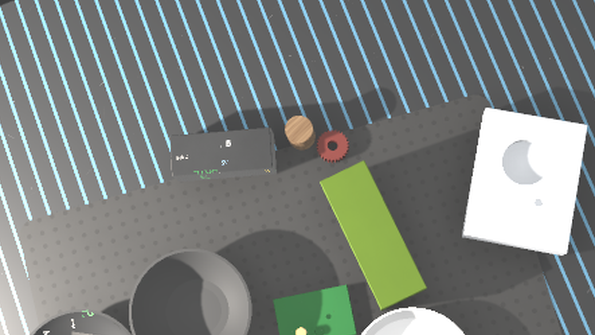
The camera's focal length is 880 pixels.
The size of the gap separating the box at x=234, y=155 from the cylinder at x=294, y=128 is 1.6 cm.
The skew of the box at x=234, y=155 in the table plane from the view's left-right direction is 4°.
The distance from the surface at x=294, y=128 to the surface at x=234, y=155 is 7.0 cm.
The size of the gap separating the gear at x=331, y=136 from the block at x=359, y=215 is 1.9 cm.
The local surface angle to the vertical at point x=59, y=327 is 48°.
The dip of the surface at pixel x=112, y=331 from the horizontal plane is 42°.
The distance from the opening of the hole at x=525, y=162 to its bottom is 1.0 cm.
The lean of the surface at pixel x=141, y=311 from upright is 30°.
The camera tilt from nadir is 12°.
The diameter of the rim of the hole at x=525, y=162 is 4.9 cm.
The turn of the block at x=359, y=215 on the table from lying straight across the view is 65°.
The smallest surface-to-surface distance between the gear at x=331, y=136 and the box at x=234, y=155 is 4.7 cm.
